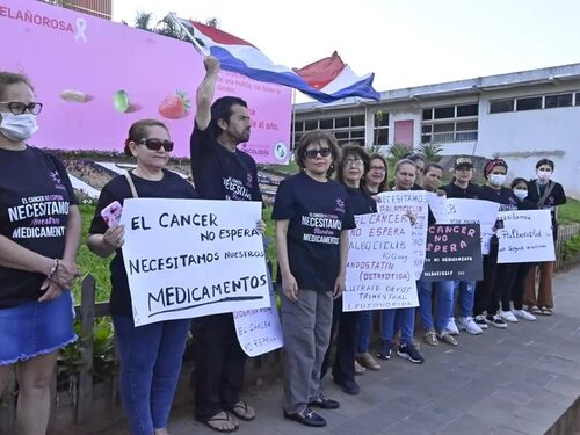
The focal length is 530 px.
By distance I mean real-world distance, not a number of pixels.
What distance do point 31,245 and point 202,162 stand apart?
4.01 ft

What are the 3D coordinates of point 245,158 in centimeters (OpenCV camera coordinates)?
(-29, -38, 336)

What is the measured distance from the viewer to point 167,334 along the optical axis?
9.13ft

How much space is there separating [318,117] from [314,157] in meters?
26.0

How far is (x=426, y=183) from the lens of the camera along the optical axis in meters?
5.18

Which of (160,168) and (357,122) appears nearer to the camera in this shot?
(160,168)

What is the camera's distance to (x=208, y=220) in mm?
3000

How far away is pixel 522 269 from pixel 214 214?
4707 millimetres

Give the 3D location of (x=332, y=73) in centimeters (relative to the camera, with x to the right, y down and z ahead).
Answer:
(65, -221, 815)

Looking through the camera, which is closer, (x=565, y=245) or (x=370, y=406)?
(x=370, y=406)

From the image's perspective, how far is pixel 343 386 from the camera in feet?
13.1

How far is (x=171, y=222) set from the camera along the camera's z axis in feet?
9.13

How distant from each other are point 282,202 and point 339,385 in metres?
1.60

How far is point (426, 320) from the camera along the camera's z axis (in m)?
5.20

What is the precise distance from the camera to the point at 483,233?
569cm

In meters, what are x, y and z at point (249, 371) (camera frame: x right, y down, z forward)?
(-0.29, 1.13, 3.86)

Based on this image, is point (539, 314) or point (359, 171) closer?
point (359, 171)

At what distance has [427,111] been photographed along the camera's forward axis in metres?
25.9

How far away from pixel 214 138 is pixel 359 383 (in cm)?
228

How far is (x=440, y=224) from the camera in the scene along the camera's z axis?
5.18 meters

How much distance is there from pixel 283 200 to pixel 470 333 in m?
3.32

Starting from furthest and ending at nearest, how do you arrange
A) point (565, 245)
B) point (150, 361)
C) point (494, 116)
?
point (494, 116), point (565, 245), point (150, 361)

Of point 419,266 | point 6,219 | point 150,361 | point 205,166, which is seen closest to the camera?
point 6,219
